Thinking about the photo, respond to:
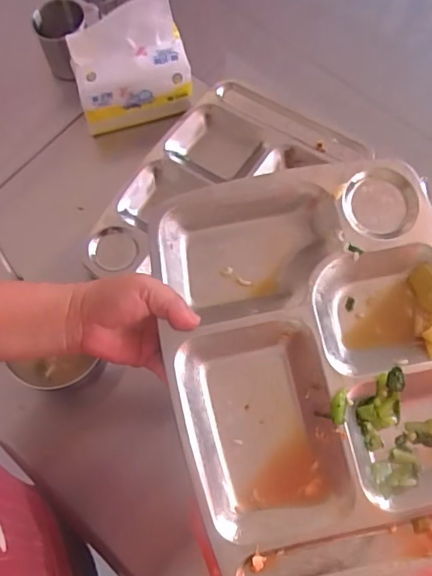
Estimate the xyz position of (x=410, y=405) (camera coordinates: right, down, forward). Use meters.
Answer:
(0.164, 0.101, 0.423)

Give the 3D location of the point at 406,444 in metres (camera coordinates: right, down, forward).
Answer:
(0.159, 0.133, 0.415)

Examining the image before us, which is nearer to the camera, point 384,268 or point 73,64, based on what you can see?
point 384,268

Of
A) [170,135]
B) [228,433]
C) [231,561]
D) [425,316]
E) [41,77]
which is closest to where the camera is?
[231,561]

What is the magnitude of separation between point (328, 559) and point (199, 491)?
111mm

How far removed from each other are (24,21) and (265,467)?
982mm

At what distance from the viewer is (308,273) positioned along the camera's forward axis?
435 mm

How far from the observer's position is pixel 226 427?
15.85 inches

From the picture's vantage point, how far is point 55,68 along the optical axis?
0.772 metres

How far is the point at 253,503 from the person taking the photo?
381 millimetres

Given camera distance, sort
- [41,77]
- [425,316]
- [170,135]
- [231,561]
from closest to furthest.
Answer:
[231,561] → [425,316] → [170,135] → [41,77]

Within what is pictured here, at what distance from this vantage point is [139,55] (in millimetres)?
684

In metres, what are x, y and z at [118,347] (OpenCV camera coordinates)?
(-0.081, 0.050, 0.401)

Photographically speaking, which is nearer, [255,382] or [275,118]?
[255,382]

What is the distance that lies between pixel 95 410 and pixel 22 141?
2.271 ft

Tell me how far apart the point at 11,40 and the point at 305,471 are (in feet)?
3.385

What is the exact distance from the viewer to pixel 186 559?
2.496 feet

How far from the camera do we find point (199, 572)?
754 millimetres

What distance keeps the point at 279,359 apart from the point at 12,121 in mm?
972

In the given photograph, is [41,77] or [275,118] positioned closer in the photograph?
[275,118]

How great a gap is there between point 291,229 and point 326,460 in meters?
0.200

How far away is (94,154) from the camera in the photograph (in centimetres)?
72.7

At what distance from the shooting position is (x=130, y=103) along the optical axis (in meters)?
0.706
